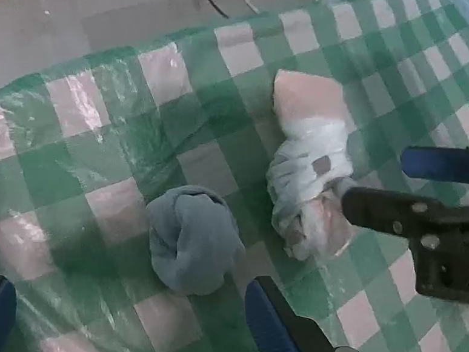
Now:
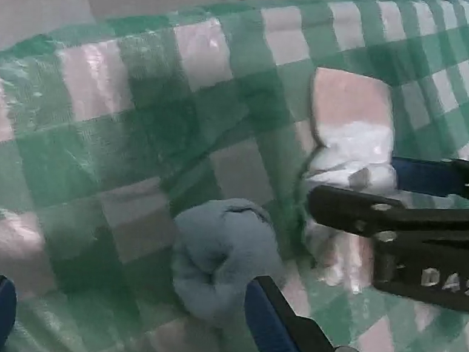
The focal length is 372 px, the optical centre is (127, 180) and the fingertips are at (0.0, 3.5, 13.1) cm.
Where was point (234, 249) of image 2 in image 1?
[186, 222]
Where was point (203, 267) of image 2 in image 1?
[170, 243]
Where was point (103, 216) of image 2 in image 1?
[91, 210]
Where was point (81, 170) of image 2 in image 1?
[70, 175]
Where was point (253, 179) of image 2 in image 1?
[216, 173]
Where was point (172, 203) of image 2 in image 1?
[146, 196]
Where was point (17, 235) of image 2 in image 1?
[23, 229]
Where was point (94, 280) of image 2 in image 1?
[85, 263]
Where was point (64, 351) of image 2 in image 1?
[63, 322]
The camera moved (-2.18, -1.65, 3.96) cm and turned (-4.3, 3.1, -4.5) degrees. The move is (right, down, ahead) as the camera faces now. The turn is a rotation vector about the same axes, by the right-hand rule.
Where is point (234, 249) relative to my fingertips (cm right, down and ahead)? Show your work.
Match in image 1: (186, 222)
Lens distortion: small
Without the rotation = (186, 222) rotated by (4.3, -3.1, 4.5) degrees = (163, 197)
Parallax in x = 163 − 234 = -71 px
Pixels from centre = 163 − 127 = 36 px
Depth = (focal length × move right − pixels from centre × move ahead) ÷ parallax = (372 × (-2.18) − 36 × 3.96) ÷ (-71) = (-810.96 − 142.56) ÷ (-71) = -953.52 ÷ (-71) = 13.4 cm
Right of the camera ≈ 4.0 cm
Down from the camera ≈ 2.6 cm
Offset = (right, down, depth) − fingertips = (4.0, 2.6, 13.4) − (0.0, 3.5, 13.1) = (4.0, -0.9, 0.3) cm
Between the fingers? maybe
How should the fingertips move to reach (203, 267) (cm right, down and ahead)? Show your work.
Match in image 1: (170, 243)
Lens distortion: small
Without the rotation = (170, 243) rotated by (4.3, -3.1, 4.5) degrees = (145, 217)
Parallax in x = 145 − 203 = -58 px
Pixels from centre = 145 − 127 = 18 px
Depth = (focal length × move right − pixels from centre × move ahead) ÷ parallax = (372 × (-2.18) − 18 × 3.96) ÷ (-58) = (-810.96 − 71.28) ÷ (-58) = -882.24 ÷ (-58) = 15.2 cm
Right of the camera ≈ 3.2 cm
Down from the camera ≈ 3.7 cm
Offset = (right, down, depth) − fingertips = (3.2, 3.7, 15.2) − (0.0, 3.5, 13.1) = (3.2, 0.2, 2.1) cm
Between the fingers? no
